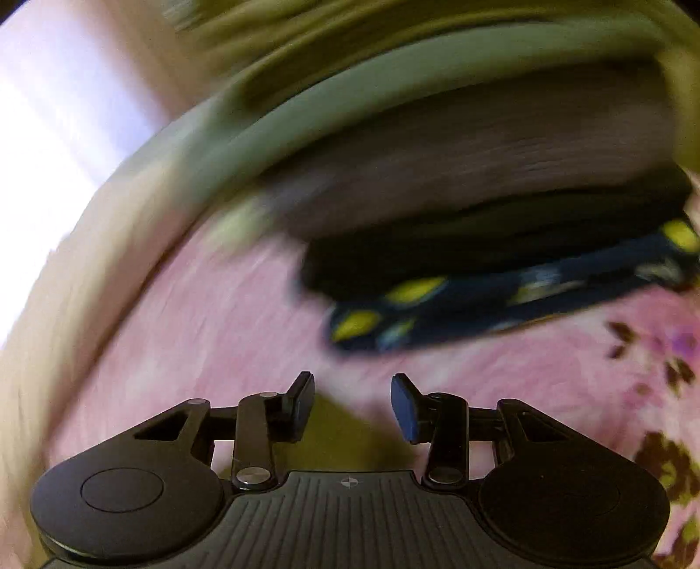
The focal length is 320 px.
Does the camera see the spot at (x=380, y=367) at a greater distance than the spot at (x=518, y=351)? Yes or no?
Yes.
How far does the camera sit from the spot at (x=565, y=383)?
Estimated at 6.5 in.
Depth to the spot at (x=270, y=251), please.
14.1 in from the camera.
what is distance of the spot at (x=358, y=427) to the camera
8.2 in.
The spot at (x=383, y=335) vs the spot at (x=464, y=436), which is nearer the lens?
I'd say the spot at (x=464, y=436).
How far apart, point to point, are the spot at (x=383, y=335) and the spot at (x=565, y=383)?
Around 5.0 in.
